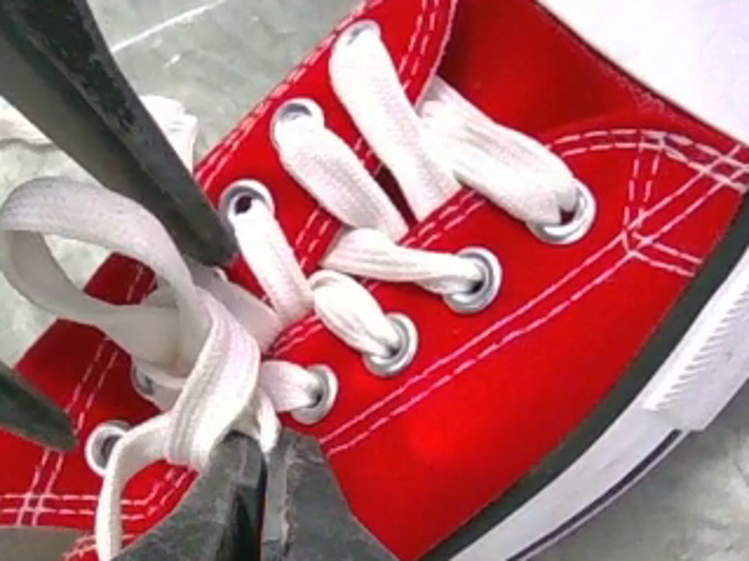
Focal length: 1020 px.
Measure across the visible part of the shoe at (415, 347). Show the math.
True size: about 8.5 cm
Opposite edges: (252, 110), (549, 542)
Size in the image = sqrt((549 - 252)^2 + (542 - 110)^2) = 524 px
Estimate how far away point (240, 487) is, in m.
0.117
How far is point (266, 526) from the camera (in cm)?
10.6
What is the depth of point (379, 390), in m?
0.153
